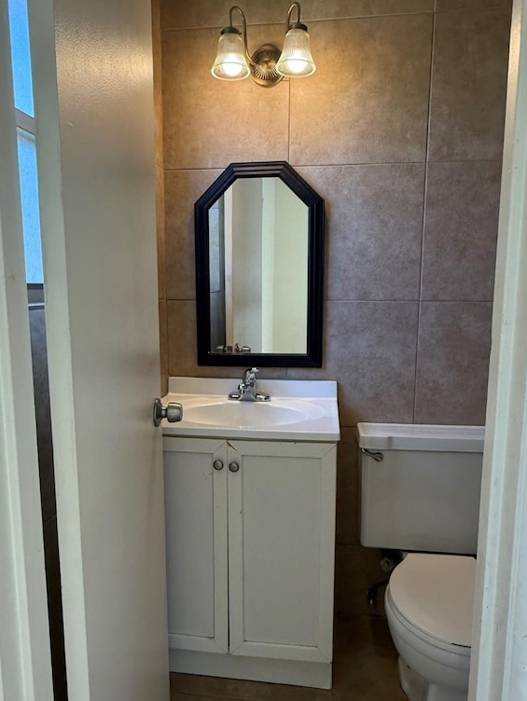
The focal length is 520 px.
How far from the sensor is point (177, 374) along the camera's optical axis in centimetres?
201

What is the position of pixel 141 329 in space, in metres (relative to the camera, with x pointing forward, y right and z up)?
(1.16, -0.27, 0.05)

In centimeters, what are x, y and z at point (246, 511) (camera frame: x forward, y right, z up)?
(161, -5, -50)

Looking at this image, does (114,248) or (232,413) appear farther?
(232,413)

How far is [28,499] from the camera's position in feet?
2.33

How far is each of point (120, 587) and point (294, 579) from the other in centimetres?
73

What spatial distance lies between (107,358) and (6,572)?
1.29ft

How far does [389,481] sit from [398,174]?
105 centimetres

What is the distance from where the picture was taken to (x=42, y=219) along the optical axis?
77 cm

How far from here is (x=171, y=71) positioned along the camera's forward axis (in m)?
1.88

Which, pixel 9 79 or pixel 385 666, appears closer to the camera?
pixel 9 79

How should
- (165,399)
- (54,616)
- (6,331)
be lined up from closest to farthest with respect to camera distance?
(6,331) → (54,616) → (165,399)

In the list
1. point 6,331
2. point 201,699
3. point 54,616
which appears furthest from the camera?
point 201,699

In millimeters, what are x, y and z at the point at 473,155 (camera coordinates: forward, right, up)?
(1788, 708, 658)

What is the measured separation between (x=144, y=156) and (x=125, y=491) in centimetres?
74

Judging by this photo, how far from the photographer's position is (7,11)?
0.67 m

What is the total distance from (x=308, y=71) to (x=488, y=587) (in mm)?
1598

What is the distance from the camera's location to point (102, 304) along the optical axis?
92 centimetres

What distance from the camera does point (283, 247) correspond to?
189 cm

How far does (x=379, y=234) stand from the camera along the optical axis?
186 cm

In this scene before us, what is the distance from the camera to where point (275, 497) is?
159 centimetres

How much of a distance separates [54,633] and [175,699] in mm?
870

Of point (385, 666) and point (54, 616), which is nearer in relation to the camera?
point (54, 616)
